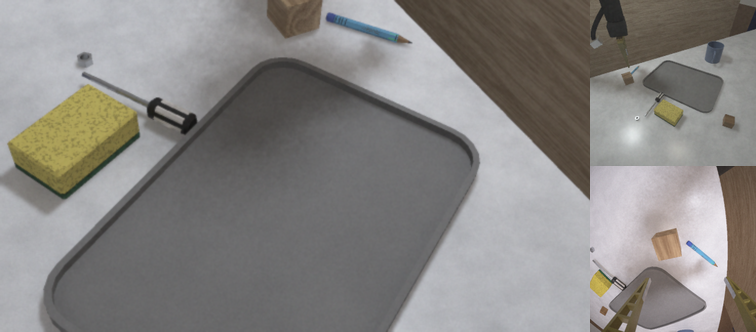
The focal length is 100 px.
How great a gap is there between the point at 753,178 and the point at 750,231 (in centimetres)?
27.4

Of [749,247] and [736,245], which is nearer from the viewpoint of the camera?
[749,247]

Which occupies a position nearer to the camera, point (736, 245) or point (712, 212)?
point (712, 212)

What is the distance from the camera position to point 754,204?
31.2cm

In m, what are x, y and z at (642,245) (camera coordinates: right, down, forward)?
(-0.061, -0.006, 0.193)

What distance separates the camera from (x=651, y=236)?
0.604ft

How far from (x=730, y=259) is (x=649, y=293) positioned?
750 mm

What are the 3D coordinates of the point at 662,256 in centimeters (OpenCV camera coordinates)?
(-1.6, 1.3, 15.6)

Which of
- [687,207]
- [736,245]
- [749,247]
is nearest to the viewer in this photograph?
[687,207]

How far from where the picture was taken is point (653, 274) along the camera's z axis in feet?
0.704

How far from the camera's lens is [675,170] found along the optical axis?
0.135 meters

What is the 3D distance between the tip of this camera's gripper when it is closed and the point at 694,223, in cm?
10.4

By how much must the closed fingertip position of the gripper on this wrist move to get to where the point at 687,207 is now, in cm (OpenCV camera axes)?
(0.6, -10.9, 5.0)

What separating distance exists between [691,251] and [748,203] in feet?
1.447

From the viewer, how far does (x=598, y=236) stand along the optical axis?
18.9cm

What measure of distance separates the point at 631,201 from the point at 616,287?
0.781ft

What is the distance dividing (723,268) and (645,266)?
176 millimetres

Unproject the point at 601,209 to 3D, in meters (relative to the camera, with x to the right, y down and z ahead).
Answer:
(-0.154, -0.083, 0.164)

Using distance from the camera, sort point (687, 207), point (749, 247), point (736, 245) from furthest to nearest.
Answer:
1. point (736, 245)
2. point (749, 247)
3. point (687, 207)

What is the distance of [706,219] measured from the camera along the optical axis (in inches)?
6.55

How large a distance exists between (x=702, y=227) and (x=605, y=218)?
19.8cm

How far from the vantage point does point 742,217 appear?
1.464ft

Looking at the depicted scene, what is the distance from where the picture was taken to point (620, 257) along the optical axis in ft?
0.676

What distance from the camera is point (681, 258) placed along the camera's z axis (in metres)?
0.199
